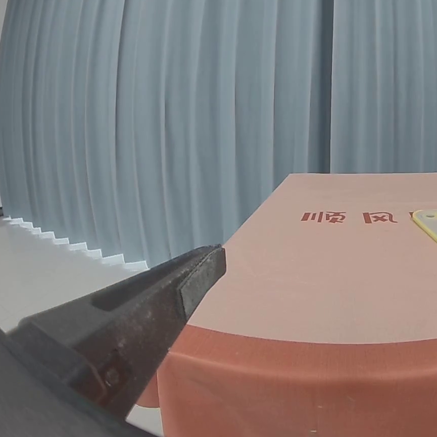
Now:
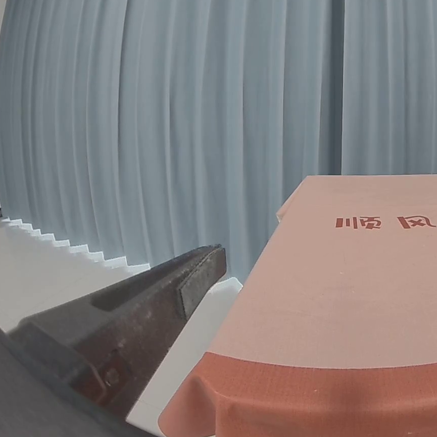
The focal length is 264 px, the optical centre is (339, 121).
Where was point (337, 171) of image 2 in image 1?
[326, 169]
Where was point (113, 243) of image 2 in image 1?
[111, 240]
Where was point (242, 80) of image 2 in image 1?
[234, 81]
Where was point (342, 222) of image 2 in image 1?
[308, 216]
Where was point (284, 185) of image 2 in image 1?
[274, 183]
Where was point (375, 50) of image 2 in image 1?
[364, 51]
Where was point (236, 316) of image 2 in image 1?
hidden
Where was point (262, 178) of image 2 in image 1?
[254, 177]
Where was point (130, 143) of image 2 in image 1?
[127, 143]
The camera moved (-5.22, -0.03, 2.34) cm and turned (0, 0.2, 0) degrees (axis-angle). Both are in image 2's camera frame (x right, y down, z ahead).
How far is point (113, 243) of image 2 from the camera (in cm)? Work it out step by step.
Same point in image 1: (111, 240)
Lens distortion: too large to triangulate
Estimated depth ≈ 118.1 cm
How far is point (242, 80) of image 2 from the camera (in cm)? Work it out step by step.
Same point in image 1: (234, 81)
Lens distortion: too large to triangulate
Estimated depth ≈ 117.9 cm
